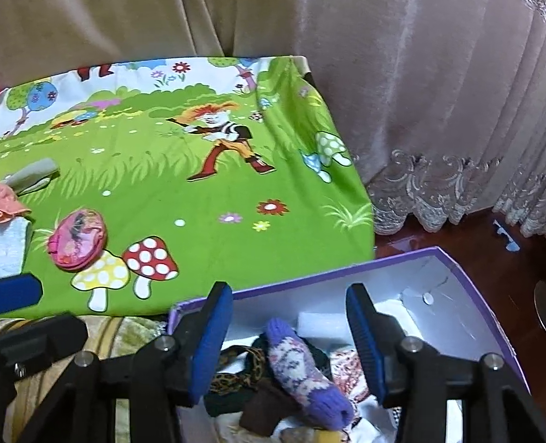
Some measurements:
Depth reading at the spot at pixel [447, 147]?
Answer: 78.2 cm
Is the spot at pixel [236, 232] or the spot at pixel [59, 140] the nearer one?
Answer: the spot at pixel [236, 232]
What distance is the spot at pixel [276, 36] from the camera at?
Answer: 59.4 cm
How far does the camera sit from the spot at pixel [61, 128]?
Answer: 45.3 cm
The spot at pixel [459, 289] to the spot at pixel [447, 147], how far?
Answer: 68.4 cm
